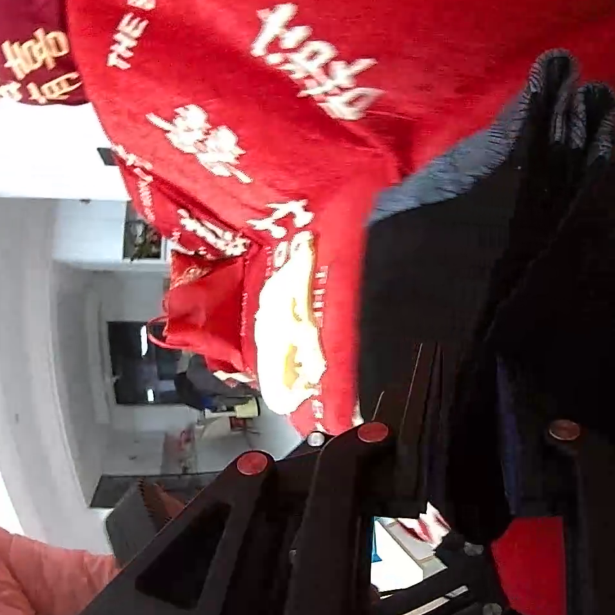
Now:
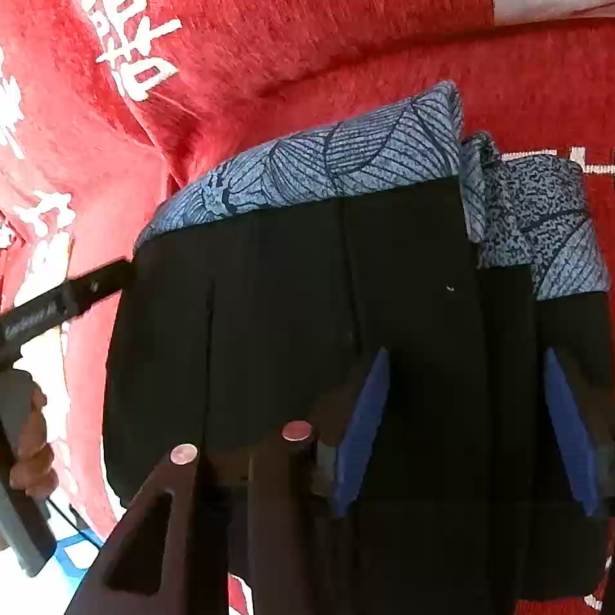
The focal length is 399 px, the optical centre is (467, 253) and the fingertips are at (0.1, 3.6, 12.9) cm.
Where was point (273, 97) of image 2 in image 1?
[471, 92]
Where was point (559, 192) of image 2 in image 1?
out of view
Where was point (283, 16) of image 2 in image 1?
[451, 36]
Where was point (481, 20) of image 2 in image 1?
out of view
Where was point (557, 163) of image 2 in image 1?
out of view
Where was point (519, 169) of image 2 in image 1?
out of view
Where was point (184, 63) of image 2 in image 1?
[387, 86]
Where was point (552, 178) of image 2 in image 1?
out of view
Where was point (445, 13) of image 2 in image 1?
[575, 1]
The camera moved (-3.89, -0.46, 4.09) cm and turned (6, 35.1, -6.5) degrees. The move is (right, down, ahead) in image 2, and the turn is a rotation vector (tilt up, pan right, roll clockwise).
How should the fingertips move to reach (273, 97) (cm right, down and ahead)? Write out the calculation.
In image 1: (471, 92)
Lens distortion: too large to triangulate
Estimated depth ≈ 24.8 cm
Right of the camera ≈ -14.1 cm
Down from the camera ≈ -11.3 cm
From the fingertips = (right, down, depth) - fingertips = (-14.1, -11.3, 24.8) - (0.1, 3.6, 12.9) = (-14.2, -14.9, 11.9) cm
Between the fingers? no
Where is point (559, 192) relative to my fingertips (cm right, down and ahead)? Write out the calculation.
In image 1: out of view, so can't triangulate
Estimated depth ≈ 13.5 cm
Right of the camera = (x - centre x) · depth / focal length = (559 - 467) · 13.5 / 399 = 3.1 cm
Down from the camera = (y - centre y) · depth / focal length = (192 - 253) · 13.5 / 399 = -2.1 cm
From the fingertips = (right, down, depth) - fingertips = (3.1, -2.1, 13.5) - (0.1, 3.6, 12.9) = (3.0, -5.7, 0.6) cm
Between the fingers? no
